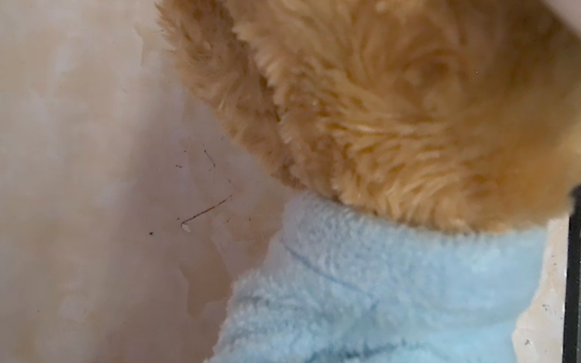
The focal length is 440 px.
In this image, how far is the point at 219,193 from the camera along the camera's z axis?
277 mm

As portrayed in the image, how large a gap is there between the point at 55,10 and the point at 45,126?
0.07m

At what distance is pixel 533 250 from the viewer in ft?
0.25

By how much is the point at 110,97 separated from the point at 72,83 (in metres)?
0.03

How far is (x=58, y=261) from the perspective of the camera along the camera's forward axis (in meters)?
0.28

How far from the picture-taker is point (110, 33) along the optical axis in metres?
0.29

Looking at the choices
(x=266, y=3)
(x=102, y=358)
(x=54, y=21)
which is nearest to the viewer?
(x=266, y=3)

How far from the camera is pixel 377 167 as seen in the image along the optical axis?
0.226 feet

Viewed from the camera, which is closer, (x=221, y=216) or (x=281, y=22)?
(x=281, y=22)

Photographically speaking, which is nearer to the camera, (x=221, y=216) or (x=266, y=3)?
(x=266, y=3)

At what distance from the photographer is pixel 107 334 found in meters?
0.27

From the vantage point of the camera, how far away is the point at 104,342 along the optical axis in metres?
0.27

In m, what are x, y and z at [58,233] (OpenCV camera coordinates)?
(-0.141, 0.029, 0.282)

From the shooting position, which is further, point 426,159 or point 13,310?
point 13,310

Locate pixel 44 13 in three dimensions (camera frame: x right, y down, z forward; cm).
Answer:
(-16.2, -10.6, 29.8)

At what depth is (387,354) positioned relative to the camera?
7.5 centimetres

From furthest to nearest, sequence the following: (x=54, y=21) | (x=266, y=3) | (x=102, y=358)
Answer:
(x=54, y=21) → (x=102, y=358) → (x=266, y=3)

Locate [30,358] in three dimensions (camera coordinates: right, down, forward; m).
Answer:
(-0.151, 0.096, 0.276)

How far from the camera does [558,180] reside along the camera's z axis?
71mm

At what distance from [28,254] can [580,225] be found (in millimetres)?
340

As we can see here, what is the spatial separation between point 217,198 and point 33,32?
0.532 feet

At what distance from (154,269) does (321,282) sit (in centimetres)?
21.8
